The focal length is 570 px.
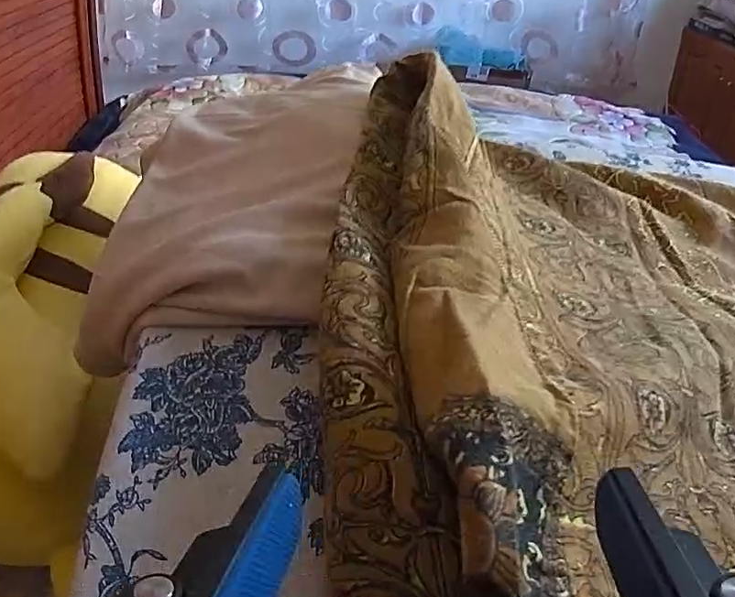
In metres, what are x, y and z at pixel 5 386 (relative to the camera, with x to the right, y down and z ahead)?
(-0.219, 0.047, 0.288)

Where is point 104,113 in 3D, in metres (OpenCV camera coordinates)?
(-0.586, -0.408, 1.109)

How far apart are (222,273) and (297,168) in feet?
0.25

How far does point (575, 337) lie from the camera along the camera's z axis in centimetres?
20.1

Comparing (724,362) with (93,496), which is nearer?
(93,496)

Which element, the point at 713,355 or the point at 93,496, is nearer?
the point at 93,496

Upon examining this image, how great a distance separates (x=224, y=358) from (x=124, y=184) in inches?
13.62

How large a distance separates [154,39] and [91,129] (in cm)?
101.4

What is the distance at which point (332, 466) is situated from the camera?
0.15 metres

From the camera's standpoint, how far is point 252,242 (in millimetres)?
233

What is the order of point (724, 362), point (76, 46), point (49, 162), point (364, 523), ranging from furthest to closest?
point (76, 46) > point (49, 162) > point (724, 362) > point (364, 523)

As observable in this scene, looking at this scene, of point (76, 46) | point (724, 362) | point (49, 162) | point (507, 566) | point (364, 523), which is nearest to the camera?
point (507, 566)

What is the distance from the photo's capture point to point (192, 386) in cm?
20.5

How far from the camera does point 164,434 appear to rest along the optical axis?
0.612ft

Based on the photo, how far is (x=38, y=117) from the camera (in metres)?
0.85

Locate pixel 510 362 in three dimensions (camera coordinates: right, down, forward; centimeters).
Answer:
(4.3, 1.9, 16.7)

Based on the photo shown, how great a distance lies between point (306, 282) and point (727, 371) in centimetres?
17.4

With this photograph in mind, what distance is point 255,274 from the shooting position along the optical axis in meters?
0.23

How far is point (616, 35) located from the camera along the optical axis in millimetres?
1876

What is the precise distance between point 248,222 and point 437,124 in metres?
0.10

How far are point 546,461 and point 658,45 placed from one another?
234.5 centimetres

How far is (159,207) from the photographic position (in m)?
0.27

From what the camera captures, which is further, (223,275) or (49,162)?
(49,162)
